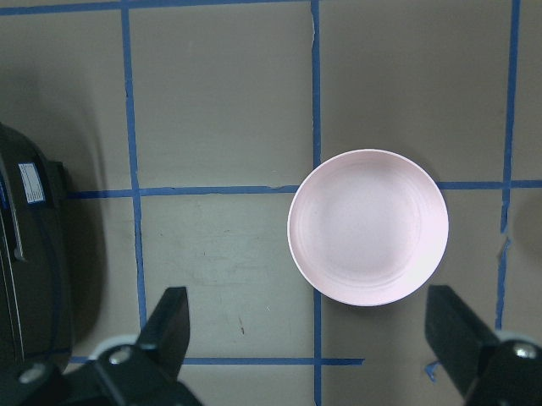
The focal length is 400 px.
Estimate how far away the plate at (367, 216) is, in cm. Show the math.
Real size ≈ 19.8 cm
Opposite edges: (287, 227), (448, 227)
Size in the image = 448 - 287 = 161 px
Distance from the camera = focal length * real size / size in the image = 400 * 19.8 / 161 = 49.2 cm
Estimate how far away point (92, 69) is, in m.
0.510
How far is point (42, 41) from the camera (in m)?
0.509
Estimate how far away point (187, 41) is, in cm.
50.1
